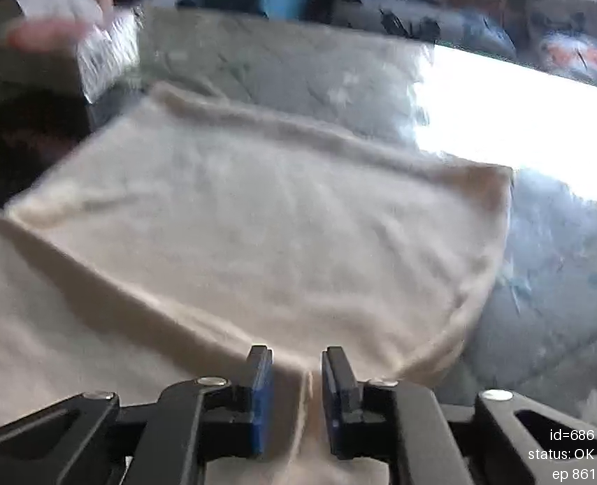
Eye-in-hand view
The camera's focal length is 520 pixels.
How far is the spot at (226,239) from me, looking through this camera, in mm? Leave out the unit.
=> 271
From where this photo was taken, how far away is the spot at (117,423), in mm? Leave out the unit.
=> 86
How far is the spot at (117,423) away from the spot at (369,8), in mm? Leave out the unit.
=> 1627
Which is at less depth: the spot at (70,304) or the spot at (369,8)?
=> spot at (70,304)
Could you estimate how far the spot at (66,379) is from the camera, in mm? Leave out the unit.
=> 193
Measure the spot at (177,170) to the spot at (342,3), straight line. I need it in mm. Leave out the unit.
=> 1436
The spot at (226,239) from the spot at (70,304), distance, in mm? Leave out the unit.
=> 89
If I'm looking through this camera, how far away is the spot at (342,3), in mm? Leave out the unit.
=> 1545
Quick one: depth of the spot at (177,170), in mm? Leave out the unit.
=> 323
